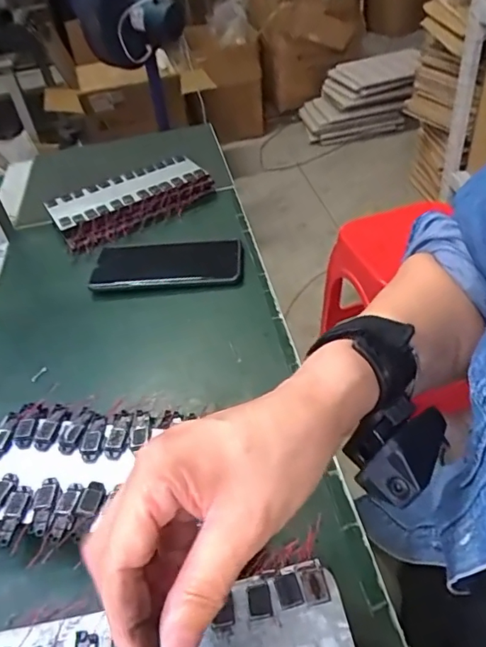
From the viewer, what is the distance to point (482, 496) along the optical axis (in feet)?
0.746

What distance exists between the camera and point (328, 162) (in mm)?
2192

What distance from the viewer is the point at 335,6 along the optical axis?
2328mm

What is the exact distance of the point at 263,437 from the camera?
214 mm

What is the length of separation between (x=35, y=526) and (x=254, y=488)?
0.195 metres

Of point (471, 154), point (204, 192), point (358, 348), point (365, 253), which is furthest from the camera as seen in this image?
point (471, 154)

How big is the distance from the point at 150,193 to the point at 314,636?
53.2 centimetres

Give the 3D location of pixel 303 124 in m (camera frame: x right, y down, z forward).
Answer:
(0.287, -0.941, 2.403)

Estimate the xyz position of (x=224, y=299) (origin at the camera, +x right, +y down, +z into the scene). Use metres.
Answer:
(-0.018, -0.024, 0.512)

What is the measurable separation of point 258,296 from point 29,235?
333 millimetres

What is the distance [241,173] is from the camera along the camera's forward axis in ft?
7.710

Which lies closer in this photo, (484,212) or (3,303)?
(484,212)

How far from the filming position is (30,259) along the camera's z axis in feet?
1.979

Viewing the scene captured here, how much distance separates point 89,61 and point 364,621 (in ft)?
7.683

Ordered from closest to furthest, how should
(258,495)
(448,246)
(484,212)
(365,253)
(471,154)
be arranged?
(258,495) < (484,212) < (448,246) < (365,253) < (471,154)

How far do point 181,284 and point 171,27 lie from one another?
1683mm

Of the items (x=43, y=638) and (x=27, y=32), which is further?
(x=27, y=32)

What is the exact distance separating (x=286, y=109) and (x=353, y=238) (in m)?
1.581

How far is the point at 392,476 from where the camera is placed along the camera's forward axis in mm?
254

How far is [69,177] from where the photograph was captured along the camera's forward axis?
2.708ft

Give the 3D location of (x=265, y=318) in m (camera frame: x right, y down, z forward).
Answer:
(0.021, -0.004, 0.485)

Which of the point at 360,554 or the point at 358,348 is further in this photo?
the point at 360,554

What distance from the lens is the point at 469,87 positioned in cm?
143.9
